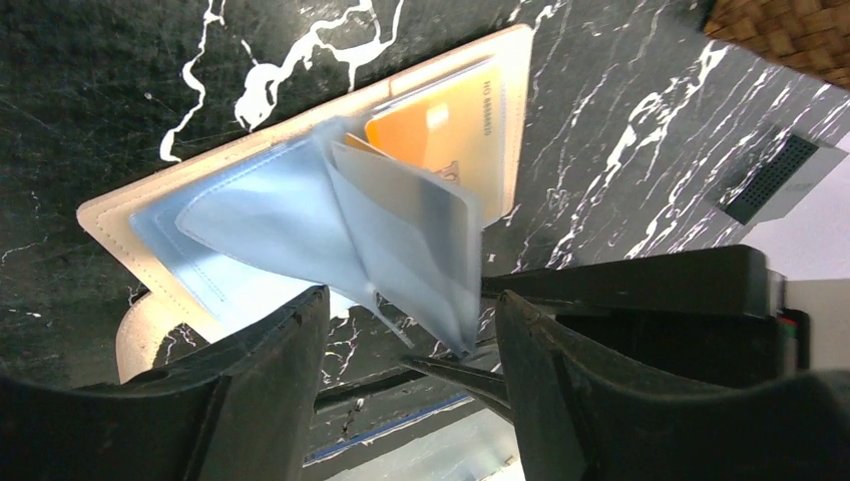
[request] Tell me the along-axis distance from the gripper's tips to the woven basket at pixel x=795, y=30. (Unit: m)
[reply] Approx. 0.115 m.
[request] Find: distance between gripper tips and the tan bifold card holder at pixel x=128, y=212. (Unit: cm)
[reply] About 9.0 cm from the tan bifold card holder at pixel x=128, y=212.
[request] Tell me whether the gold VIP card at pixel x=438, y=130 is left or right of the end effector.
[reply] Looks like right.
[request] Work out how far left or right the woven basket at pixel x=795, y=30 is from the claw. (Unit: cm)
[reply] 17.2 cm to the right or so.
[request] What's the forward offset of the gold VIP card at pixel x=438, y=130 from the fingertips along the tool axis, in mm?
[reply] 52 mm or so.
